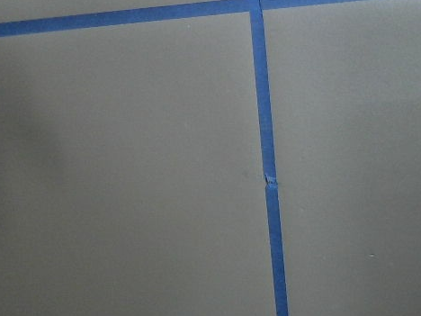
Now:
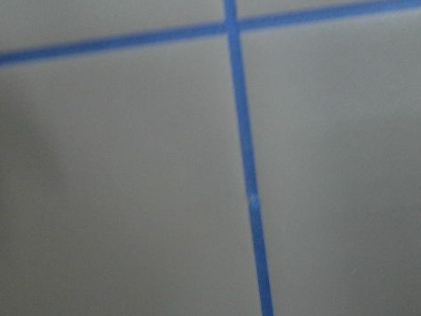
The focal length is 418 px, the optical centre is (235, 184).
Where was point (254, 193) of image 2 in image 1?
[271, 173]
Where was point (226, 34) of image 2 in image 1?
[248, 12]
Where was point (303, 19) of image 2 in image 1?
out of view
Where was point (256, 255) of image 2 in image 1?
[271, 239]
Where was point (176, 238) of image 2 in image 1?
[190, 219]
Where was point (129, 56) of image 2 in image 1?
[148, 31]
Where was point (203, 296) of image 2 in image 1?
[216, 280]
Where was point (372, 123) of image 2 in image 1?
[394, 108]
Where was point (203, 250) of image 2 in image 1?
[217, 233]
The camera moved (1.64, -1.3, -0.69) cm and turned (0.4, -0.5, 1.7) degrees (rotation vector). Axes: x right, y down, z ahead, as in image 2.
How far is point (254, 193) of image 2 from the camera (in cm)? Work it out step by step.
Same point in image 1: (271, 173)
Lens distortion: small
With the camera's turn undone = (271, 173) rotated by (-0.4, 0.5, -1.7) degrees = (274, 175)
Shift in x = 274 − 254 = 20 px
Pixels from centre = 274 − 235 = 39 px
Depth = (focal length × move right − pixels from centre × move ahead) ÷ shift = (418 × 1.64 − 39 × (-0.69)) ÷ 20 = (685.52 − (-26.91)) ÷ 20 = 712.43 ÷ 20 = 35.6 cm
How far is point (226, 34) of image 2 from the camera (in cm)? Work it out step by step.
Same point in image 1: (248, 12)
Lens distortion: small
With the camera's turn undone = (248, 12) rotated by (-0.4, 0.5, -1.7) degrees = (247, 15)
Shift in x = 247 − 226 = 21 px
Pixels from centre = 247 − 235 = 12 px
Depth = (focal length × move right − pixels from centre × move ahead) ÷ shift = (418 × 1.64 − 12 × (-0.69)) ÷ 21 = (685.52 − (-8.28)) ÷ 21 = 693.8 ÷ 21 = 33.0 cm
